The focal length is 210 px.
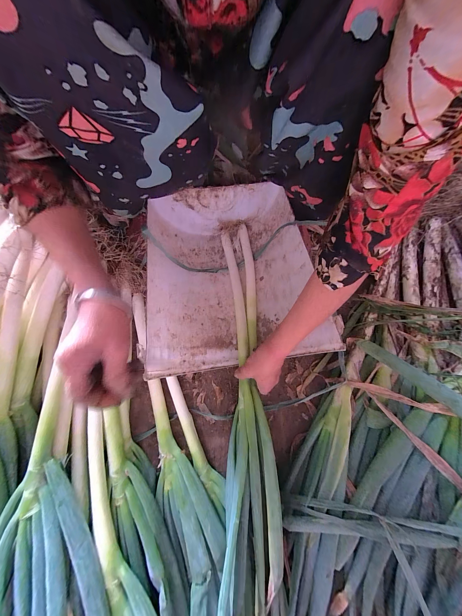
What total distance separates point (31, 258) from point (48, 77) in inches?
13.40

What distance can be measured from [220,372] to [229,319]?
0.121 meters

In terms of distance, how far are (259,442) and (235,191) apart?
0.479 m

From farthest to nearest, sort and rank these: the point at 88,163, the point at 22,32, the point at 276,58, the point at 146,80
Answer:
1. the point at 88,163
2. the point at 276,58
3. the point at 146,80
4. the point at 22,32

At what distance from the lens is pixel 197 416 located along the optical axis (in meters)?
0.447

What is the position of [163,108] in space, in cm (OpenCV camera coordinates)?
(-5.7, -16.8, 17.4)

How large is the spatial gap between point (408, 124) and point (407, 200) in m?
0.056

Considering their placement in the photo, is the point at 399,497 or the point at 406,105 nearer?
the point at 406,105

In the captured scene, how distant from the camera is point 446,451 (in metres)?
0.324

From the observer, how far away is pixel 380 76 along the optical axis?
155 mm

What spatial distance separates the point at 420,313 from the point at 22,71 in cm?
57.7

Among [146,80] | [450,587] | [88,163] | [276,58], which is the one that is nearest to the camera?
[146,80]

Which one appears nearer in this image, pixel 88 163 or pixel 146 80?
pixel 146 80

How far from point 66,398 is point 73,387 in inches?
9.57

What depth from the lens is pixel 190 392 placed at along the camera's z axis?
0.457m

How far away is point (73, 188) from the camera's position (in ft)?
0.888

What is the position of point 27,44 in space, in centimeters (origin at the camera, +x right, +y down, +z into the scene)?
(-12.1, -15.7, 12.3)

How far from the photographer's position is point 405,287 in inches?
17.01

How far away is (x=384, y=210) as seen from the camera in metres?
0.180

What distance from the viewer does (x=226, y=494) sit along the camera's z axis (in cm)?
38.4

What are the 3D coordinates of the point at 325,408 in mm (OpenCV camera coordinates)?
(194, 204, 422)

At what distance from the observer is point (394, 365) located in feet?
1.236

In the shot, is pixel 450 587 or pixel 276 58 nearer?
pixel 276 58
